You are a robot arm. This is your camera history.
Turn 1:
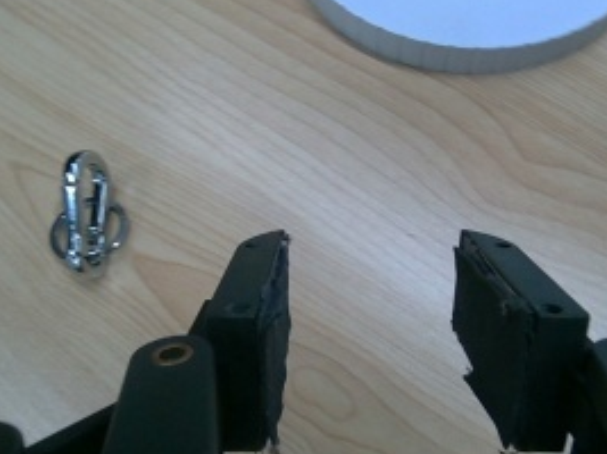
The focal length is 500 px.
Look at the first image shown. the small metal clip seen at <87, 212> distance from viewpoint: 197 mm.
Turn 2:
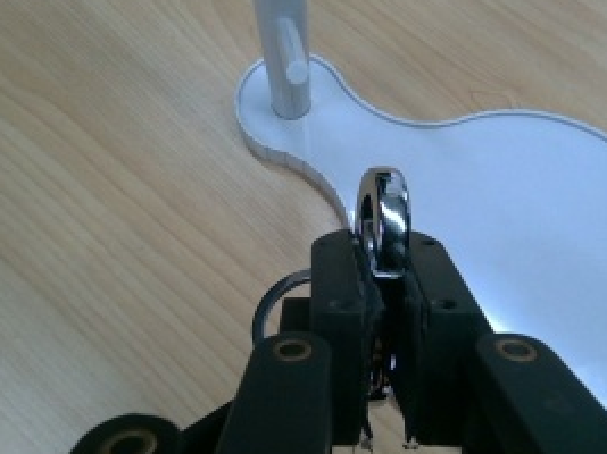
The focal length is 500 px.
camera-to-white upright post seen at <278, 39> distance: 193 mm.
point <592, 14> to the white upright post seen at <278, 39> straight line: 201 mm.
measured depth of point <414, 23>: 280 mm.
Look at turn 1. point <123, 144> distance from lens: 216 mm.
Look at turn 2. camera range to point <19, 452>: 228 mm.
